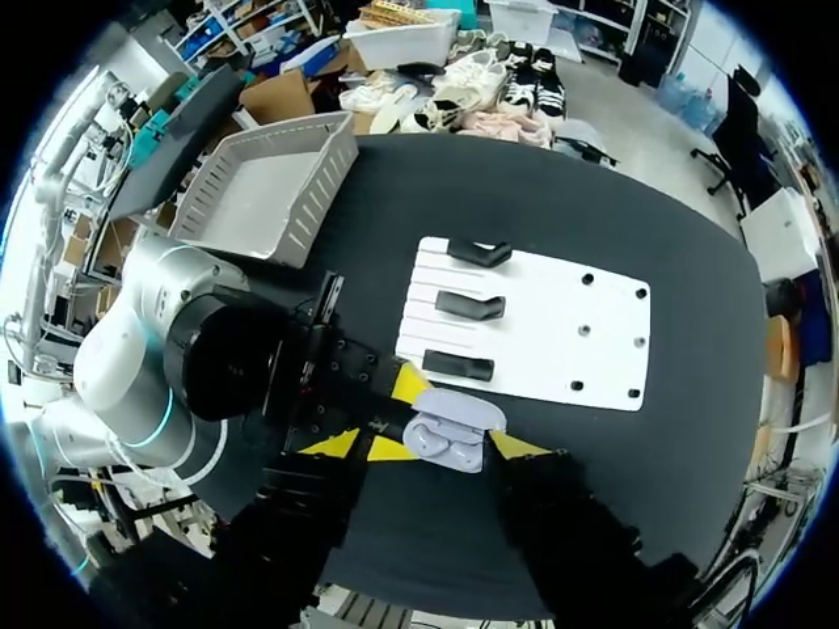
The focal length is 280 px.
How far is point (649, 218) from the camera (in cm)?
28.3
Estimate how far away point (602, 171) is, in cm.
30.6
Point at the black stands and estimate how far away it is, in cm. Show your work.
Pixel: (471, 304)
Edges: (435, 303), (504, 310)
Span in pixels = √((504 − 435)² + (310 − 303)²) = 69 px
Actual span ≈ 6.9 cm
Distance from the camera = focal length × actual span ÷ span in pixels = 280 × 6.9 ÷ 69 = 28.0 cm
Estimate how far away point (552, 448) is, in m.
0.26
